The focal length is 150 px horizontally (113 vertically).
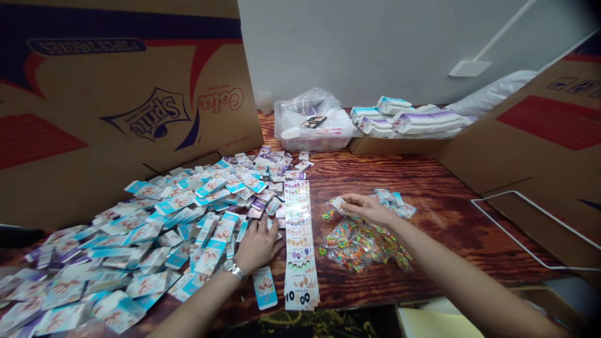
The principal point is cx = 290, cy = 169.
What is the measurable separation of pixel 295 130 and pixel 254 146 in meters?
0.246

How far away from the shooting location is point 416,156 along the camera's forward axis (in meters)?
0.706

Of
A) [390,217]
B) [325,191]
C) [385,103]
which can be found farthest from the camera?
[385,103]

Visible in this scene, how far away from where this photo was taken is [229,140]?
21.94 inches

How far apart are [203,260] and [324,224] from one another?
1.045 feet

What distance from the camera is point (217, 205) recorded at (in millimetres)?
411

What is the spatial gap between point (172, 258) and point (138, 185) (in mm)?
267

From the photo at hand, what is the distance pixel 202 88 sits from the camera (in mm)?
376

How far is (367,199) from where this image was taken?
0.347 m

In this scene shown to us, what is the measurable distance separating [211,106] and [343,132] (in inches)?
18.94

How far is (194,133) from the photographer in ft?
1.468

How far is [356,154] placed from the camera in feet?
2.276

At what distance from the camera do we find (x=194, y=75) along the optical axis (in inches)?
13.67

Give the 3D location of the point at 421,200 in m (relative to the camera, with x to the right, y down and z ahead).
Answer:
(0.469, 0.146, 0.525)

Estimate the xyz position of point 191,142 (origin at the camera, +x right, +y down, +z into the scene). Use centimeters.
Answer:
(-31.0, -11.4, 45.8)

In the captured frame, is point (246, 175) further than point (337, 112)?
No

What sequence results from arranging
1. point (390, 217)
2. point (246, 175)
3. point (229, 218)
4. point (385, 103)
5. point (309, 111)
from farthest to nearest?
point (309, 111)
point (385, 103)
point (246, 175)
point (229, 218)
point (390, 217)

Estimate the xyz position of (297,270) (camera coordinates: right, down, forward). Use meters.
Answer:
(0.016, 0.295, 0.324)

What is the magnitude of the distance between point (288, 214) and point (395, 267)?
12.35 inches

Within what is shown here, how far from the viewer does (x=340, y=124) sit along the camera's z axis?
596mm

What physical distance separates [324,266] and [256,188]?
314mm

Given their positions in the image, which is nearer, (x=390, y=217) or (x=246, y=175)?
(x=390, y=217)
